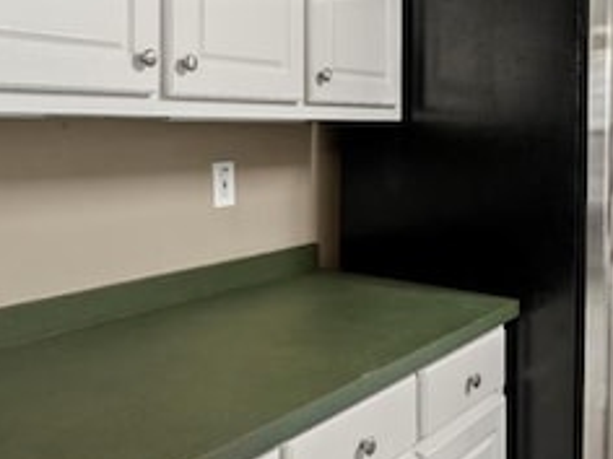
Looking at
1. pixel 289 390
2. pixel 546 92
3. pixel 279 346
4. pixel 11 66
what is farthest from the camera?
pixel 546 92

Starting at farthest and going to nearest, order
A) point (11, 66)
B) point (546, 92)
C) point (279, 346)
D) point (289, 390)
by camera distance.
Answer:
1. point (546, 92)
2. point (279, 346)
3. point (289, 390)
4. point (11, 66)

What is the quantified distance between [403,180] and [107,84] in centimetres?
108

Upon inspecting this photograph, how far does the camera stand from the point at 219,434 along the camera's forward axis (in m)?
1.13

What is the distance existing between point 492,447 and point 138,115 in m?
1.19

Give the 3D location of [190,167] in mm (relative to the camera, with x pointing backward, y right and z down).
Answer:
(-1899, -294, -163)

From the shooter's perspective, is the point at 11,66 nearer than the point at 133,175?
Yes

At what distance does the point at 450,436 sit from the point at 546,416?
13.9 inches

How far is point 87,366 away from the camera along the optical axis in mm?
1404

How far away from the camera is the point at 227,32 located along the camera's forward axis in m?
1.48

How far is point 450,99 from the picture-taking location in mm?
2016

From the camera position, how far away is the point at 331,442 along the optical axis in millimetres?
1354

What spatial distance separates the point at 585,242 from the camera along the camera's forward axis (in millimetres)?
1826

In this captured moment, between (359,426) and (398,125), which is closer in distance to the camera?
(359,426)

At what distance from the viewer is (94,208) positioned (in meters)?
1.67

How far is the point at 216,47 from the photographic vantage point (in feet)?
4.79

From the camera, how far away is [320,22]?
5.66 ft

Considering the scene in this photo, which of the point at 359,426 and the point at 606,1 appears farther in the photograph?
the point at 606,1

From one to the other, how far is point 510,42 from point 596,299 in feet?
2.12

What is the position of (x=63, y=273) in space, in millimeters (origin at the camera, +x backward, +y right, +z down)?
(-1615, -517, 87)

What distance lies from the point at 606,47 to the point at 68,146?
1.24 meters

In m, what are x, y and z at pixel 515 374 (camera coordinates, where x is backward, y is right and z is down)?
(-2.00, 0.52, 0.35)

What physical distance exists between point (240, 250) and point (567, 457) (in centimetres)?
95
